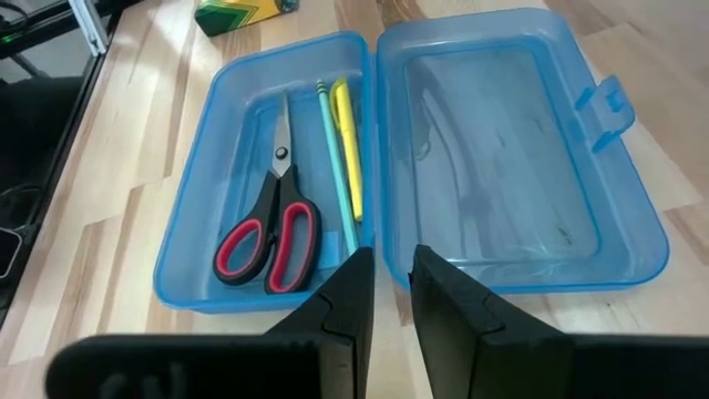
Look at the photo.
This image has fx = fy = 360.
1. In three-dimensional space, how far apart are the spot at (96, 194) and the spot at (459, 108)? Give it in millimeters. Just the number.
337
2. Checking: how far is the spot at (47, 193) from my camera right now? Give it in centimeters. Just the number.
36.2
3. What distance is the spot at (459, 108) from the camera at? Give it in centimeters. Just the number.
26.7
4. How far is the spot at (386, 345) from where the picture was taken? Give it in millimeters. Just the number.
201
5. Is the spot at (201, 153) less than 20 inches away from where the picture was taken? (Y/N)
Y
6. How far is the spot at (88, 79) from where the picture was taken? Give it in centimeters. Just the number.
45.7
